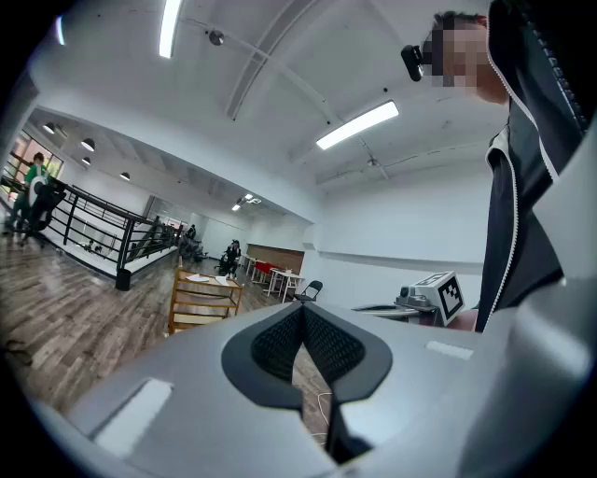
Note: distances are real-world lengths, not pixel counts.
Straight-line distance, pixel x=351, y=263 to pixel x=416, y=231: 1.34m.
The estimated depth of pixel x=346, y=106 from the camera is 1.64m.
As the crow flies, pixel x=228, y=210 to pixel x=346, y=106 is 6.08m.
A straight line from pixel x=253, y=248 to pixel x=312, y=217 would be 4.22m long.
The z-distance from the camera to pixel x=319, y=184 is 3.41m.
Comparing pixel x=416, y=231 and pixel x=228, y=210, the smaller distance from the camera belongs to pixel x=416, y=231.
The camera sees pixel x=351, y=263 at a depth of 2.71m.
